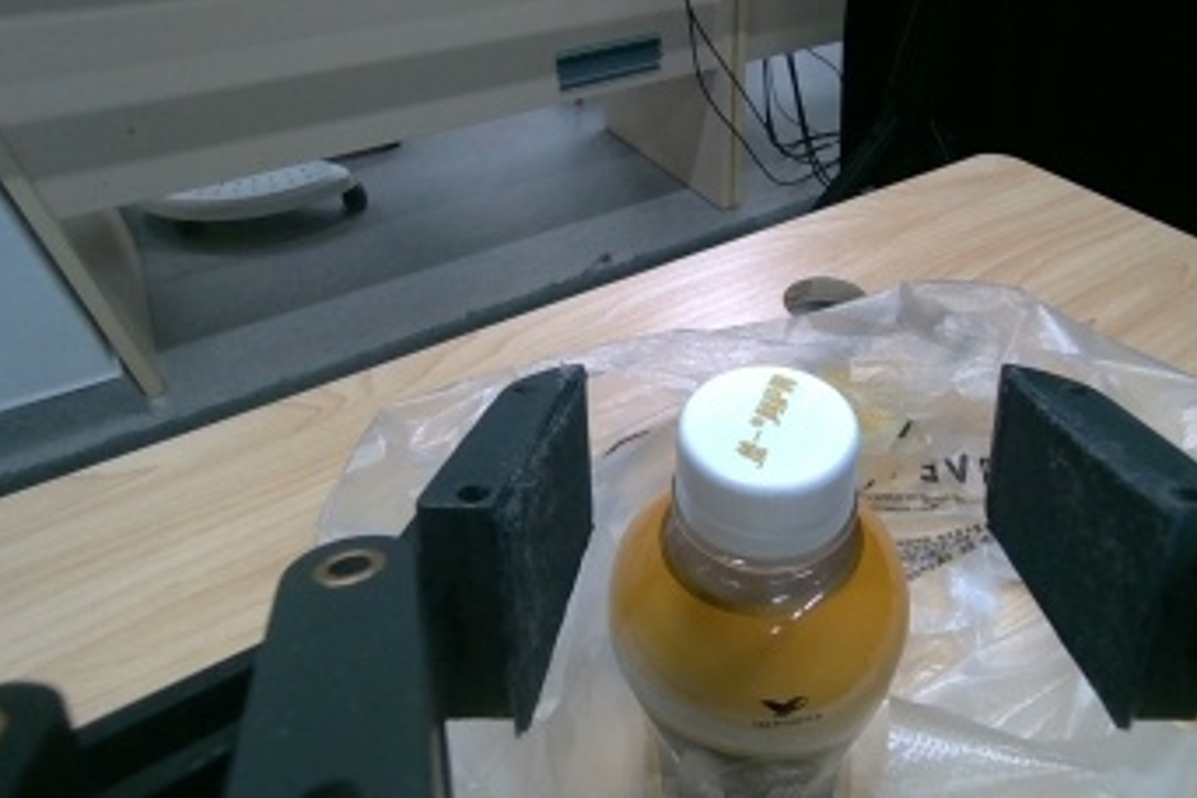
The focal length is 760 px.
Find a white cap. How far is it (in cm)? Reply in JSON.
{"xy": [768, 428], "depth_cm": 12.0}
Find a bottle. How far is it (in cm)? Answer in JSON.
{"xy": [757, 579], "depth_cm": 12.3}
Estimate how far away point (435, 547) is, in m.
0.07
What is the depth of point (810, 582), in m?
0.13
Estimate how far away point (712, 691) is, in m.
0.13
